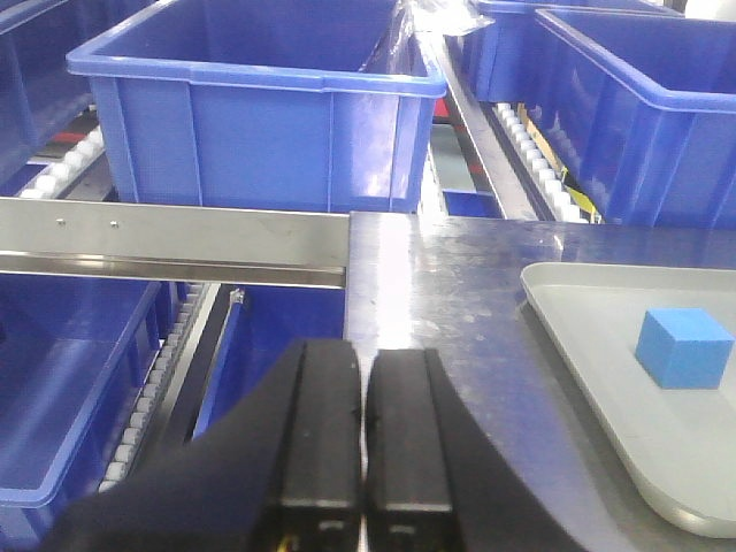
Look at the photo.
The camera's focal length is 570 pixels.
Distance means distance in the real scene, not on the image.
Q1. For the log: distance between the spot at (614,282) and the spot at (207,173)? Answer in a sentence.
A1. That's roughly 393 mm.

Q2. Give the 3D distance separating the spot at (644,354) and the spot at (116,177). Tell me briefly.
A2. Roughly 500 mm.

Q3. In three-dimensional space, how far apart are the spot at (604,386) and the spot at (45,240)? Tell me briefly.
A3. approx 555 mm

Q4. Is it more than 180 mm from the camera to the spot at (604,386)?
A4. Yes.

